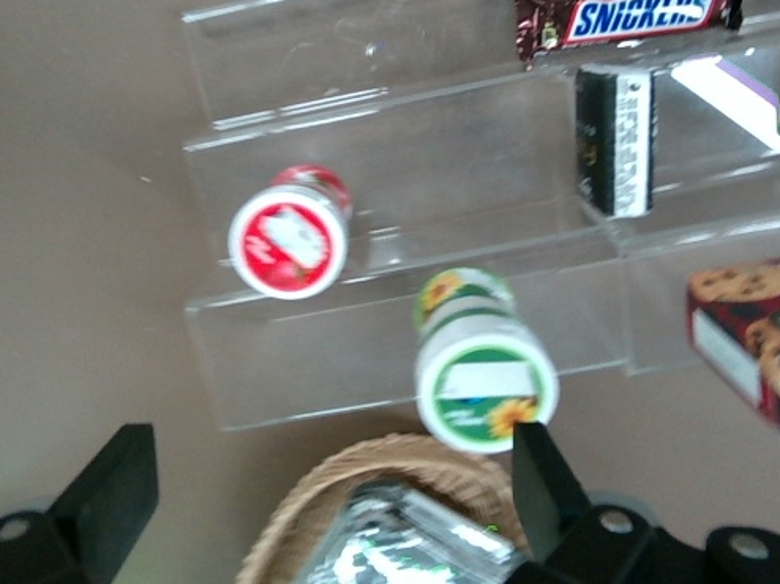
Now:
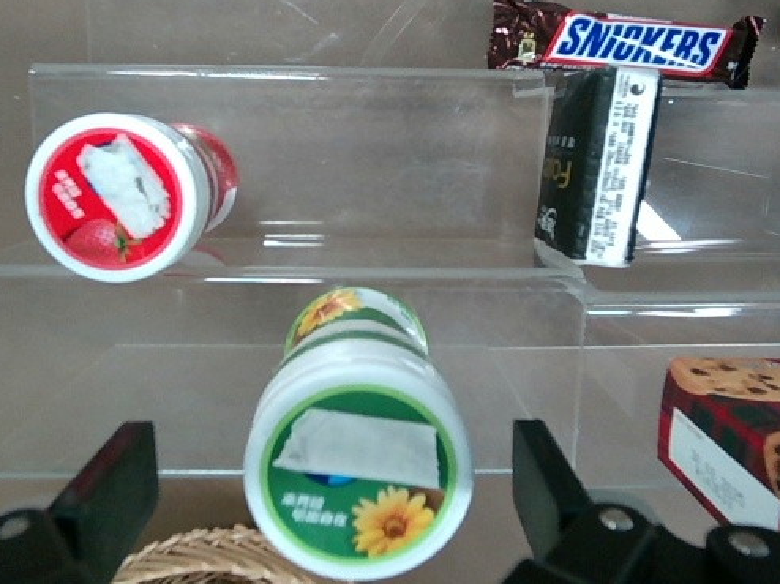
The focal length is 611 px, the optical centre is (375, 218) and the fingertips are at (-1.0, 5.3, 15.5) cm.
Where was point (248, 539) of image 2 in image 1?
[402, 441]
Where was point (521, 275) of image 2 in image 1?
[570, 235]
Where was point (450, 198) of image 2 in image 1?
[509, 176]
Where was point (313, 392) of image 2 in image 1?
[451, 356]
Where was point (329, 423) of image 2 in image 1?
[465, 371]
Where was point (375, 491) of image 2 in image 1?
[498, 402]
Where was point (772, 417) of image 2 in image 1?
[754, 311]
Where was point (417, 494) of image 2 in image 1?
[523, 400]
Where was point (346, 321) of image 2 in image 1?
[457, 300]
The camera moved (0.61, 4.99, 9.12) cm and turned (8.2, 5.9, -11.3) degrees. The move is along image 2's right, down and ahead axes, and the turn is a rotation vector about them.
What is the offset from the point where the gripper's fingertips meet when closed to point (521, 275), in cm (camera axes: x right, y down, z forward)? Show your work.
Same point in image 1: (570, 235)
Lens distortion: small
With the camera's turn undone = (570, 235) rotated by (-8.2, -5.9, 11.3) degrees = (490, 353)
Parallax in y = 353 − 275 = 78 px
Pixels from centre = 353 − 218 = 135 px
Depth = (focal length × move down − pixels from centre × move ahead) / parallax = (611 × 4.99 − 135 × 9.12) / 78 = (3048.89 − 1231.2) / 78 = 1817.69 / 78 = 23.3 cm
Right of the camera = (x − centre x) × depth / focal length = (521 − 375) × 23.3 / 611 = 5.6 cm
Down from the camera = (y − centre y) × depth / focal length = (275 − 218) × 23.3 / 611 = 2.2 cm
Offset = (right, down, depth) − fingertips = (5.6, 2.2, 23.3) − (-1.0, 5.3, 15.5) = (6.6, -3.1, 7.8) cm
Is that point where the fingertips would close? no
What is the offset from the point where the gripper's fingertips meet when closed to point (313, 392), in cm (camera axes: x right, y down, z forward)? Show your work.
Same point in image 1: (451, 356)
Lens distortion: small
With the camera's turn undone = (451, 356) rotated by (-8.2, -5.9, 11.3) degrees = (352, 457)
Parallax in y = 457 − 392 = 65 px
Pixels from centre = 457 − 218 = 239 px
Depth = (focal length × move down − pixels from centre × move ahead) / parallax = (611 × 4.99 − 239 × 9.12) / 65 = (3048.89 − 2179.68) / 65 = 869.21 / 65 = 13.4 cm
Right of the camera = (x − centre x) × depth / focal length = (313 − 375) × 13.4 / 611 = -1.4 cm
Down from the camera = (y − centre y) × depth / focal length = (392 − 218) × 13.4 / 611 = 3.8 cm
Offset = (right, down, depth) − fingertips = (-1.4, 3.8, 13.4) − (-1.0, 5.3, 15.5) = (-0.4, -1.5, -2.1) cm
Is that point where the fingertips would close? maybe
